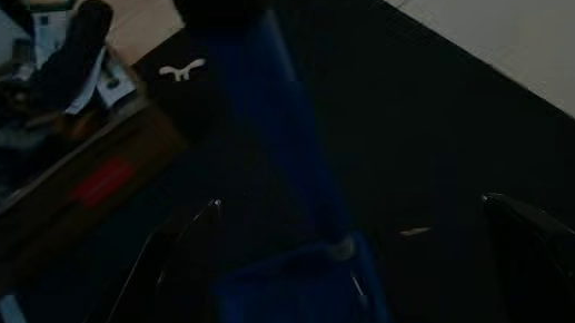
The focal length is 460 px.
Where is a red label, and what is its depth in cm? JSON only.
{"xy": [116, 173], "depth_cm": 74.6}
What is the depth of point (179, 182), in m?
0.804
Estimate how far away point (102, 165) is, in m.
0.715
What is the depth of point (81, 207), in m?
0.739
